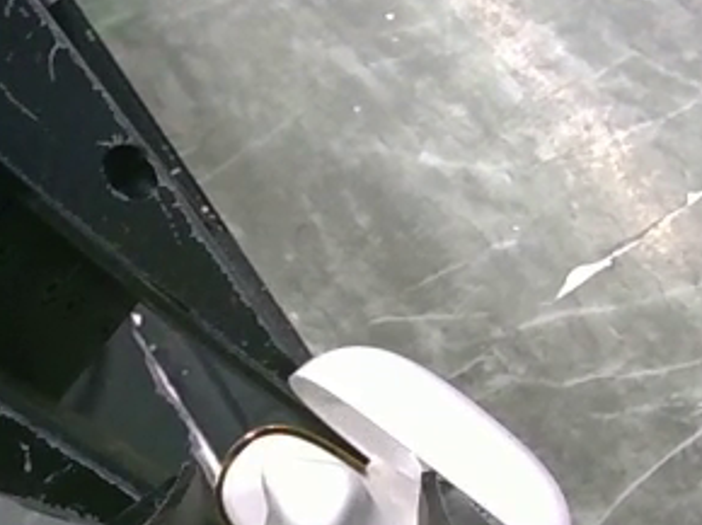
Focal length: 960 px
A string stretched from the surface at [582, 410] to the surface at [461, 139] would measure 130mm.
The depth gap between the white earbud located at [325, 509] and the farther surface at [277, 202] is 303mm.
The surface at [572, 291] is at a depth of 406mm.
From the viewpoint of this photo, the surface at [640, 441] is 387mm away.
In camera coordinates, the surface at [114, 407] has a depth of 445mm.
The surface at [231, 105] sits 464mm from the camera.
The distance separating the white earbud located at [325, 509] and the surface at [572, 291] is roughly 278mm.
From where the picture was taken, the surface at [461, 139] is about 431mm away.
